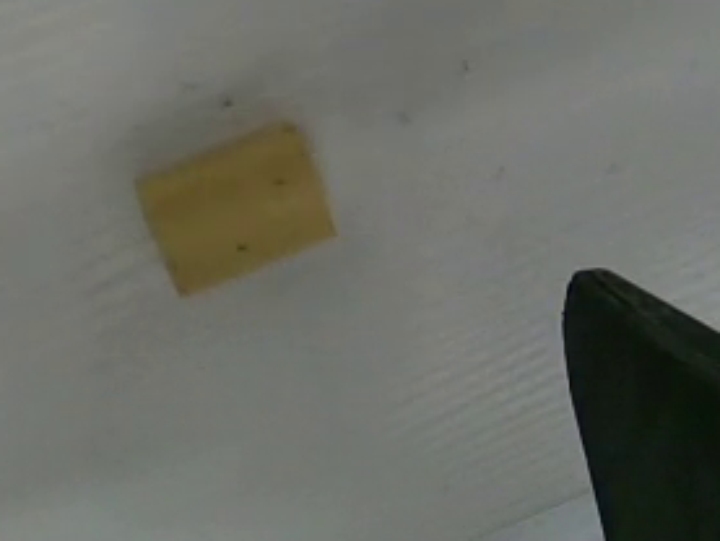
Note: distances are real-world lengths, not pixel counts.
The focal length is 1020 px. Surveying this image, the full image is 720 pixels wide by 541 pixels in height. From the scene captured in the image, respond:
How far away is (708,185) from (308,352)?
0.09 meters

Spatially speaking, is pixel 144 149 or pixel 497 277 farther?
pixel 497 277

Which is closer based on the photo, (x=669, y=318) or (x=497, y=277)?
(x=669, y=318)

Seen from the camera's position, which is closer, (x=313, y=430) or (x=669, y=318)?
(x=669, y=318)

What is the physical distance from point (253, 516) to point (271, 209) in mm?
76

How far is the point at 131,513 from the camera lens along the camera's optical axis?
0.22 m

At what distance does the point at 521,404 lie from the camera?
0.23 meters

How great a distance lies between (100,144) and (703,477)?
0.12 metres

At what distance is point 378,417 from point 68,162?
3.44 inches

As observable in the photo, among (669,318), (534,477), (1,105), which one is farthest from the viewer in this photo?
(534,477)

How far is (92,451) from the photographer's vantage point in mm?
207

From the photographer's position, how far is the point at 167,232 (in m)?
0.18

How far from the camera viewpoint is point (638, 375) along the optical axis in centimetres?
12.2

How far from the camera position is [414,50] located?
193mm

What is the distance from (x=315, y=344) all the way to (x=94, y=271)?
0.159ft

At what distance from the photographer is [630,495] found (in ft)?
0.41

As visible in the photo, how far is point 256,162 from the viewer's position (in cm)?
18.1

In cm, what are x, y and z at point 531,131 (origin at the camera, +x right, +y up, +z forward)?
(3.4, 2.8, 20.7)

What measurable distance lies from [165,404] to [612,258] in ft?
0.33

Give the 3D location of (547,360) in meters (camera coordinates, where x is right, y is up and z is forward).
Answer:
(0.041, -0.019, 0.231)

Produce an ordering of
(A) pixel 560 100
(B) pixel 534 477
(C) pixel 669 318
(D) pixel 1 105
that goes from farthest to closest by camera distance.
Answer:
(B) pixel 534 477
(A) pixel 560 100
(D) pixel 1 105
(C) pixel 669 318

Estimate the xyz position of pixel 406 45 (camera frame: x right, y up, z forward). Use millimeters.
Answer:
(9, 43, 192)

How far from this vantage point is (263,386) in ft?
0.70
